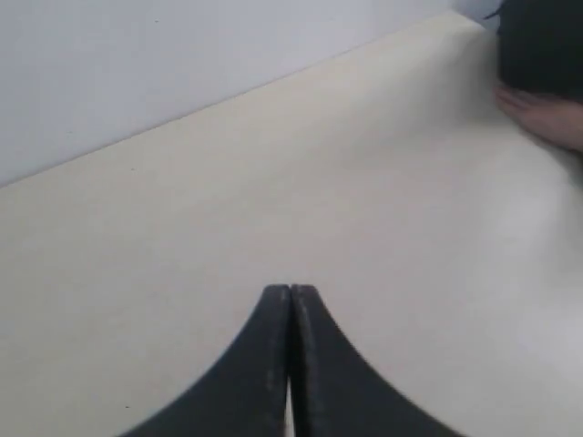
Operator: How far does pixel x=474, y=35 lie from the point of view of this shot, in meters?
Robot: 0.907 m
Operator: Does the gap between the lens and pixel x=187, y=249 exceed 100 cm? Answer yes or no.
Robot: No
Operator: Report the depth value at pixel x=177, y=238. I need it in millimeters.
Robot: 582 mm
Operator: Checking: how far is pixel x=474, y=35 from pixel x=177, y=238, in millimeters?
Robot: 717 mm
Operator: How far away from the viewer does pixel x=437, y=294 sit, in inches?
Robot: 20.5 in
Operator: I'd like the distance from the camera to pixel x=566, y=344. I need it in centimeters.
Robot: 48.4 cm
